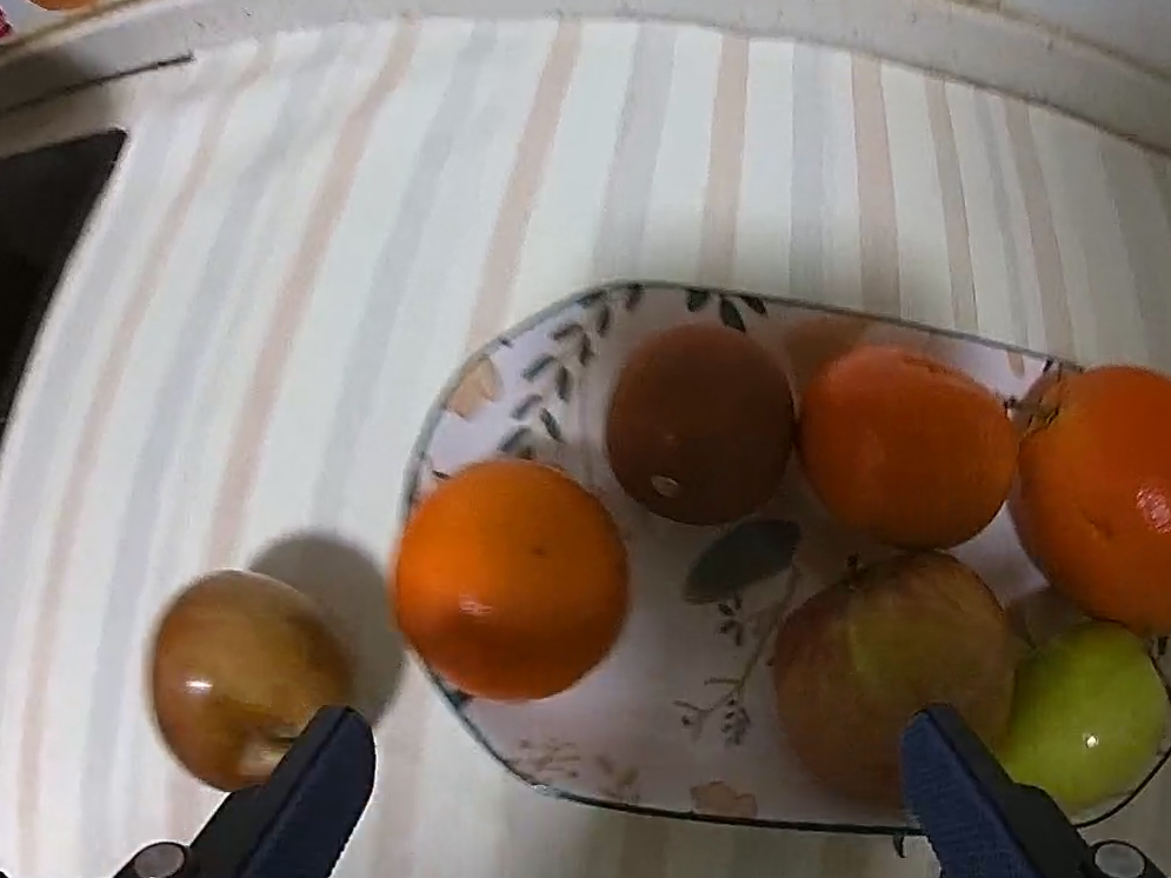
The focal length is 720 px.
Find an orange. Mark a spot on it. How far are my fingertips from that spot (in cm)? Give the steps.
Where the fingertips would meet: pixel (631, 695), depth ≈ 13.1 cm
Orange: pixel (513, 561), depth ≈ 16.5 cm
Ahead = object depth - fingertip depth = 16.5 - 13.1 = 3.4 cm
Right of the fingertips ≈ -2.7 cm
Down from the fingertips ≈ -2.2 cm
Distance = √(ahead² + right² + down²) = √(3.4² + (-2.7)² + (-2.2)²) = 4.9 cm
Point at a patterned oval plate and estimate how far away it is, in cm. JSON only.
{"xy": [671, 726], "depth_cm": 20.6}
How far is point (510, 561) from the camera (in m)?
0.17
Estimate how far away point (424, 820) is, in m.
0.21
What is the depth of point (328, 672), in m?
0.18
